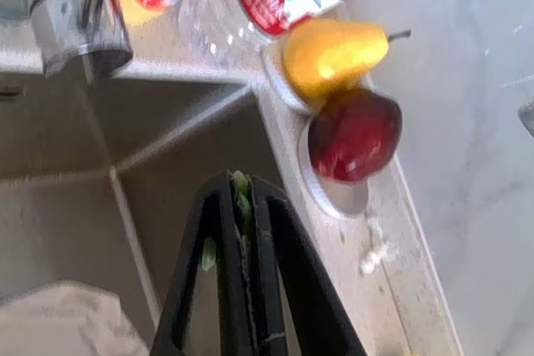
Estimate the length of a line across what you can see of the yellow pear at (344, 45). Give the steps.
Real size ≈ 9.4 cm
Endpoints: (285, 75), (380, 27)
Apparent size = sqrt((380 - 285)^2 + (75 - 27)^2) = 106 px
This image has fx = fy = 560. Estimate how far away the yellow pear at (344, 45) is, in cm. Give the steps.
Distance = focal length * real size / apparent size = 560 * 9.4 / 106 = 49.7 cm
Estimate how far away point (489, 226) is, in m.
0.524
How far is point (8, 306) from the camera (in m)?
0.539
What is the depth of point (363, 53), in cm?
50.4
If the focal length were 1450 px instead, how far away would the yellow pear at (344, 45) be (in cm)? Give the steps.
Distance = focal length * real size / apparent size = 1450 * 9.4 / 106 = 128.6 cm
